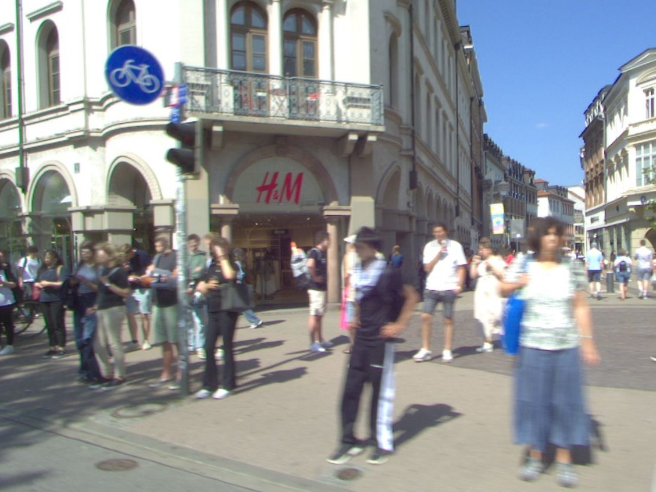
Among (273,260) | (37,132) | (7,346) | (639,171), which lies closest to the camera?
(7,346)

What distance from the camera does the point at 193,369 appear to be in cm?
759

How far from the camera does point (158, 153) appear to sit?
14249mm

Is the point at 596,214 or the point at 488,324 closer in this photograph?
the point at 488,324

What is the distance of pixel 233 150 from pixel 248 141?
0.42m

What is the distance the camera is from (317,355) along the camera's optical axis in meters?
8.53

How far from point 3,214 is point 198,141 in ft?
50.5

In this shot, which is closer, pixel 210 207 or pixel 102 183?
pixel 210 207

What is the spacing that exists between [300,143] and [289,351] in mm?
7016

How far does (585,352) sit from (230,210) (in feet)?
37.5

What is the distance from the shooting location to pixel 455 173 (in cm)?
3140

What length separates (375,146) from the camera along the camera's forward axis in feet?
51.7

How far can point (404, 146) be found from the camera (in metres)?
18.1

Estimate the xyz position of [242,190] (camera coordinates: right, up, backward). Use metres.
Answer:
(-2.41, 1.54, -17.06)

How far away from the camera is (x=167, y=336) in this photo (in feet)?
23.2

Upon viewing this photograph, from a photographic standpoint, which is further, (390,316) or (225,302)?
(225,302)

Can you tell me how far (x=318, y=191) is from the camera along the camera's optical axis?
615 inches

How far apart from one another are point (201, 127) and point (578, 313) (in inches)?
173

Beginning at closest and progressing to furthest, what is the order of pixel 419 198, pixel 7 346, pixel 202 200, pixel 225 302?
1. pixel 225 302
2. pixel 7 346
3. pixel 202 200
4. pixel 419 198

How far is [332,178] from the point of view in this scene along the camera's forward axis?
584 inches

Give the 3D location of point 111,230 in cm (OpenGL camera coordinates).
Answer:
(-542, 36, -1542)

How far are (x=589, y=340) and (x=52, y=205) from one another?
56.3ft

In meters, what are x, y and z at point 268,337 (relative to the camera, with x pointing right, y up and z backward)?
(-1.03, -1.58, -10.42)
